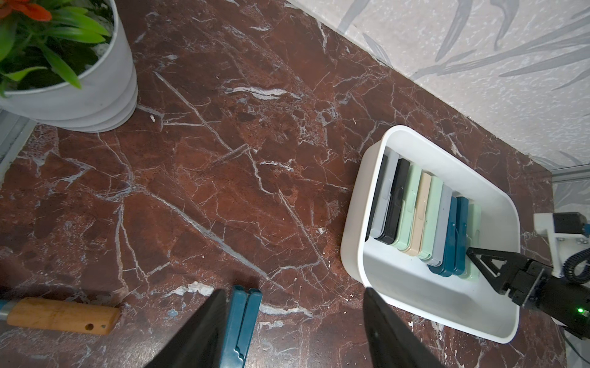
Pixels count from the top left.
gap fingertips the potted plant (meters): 0.20
